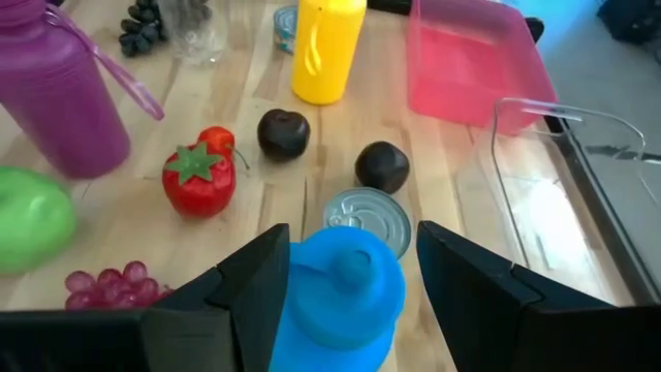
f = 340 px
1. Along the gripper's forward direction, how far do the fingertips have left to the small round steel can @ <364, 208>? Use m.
about 0.206 m
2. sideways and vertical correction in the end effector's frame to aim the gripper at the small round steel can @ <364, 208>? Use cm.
2.3 cm to the right; 8.3 cm down
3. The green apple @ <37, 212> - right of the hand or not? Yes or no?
no
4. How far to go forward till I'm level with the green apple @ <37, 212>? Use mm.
about 125 mm
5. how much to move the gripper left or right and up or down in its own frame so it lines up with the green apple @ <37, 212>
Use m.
0.225 m to the left; 0.050 m down
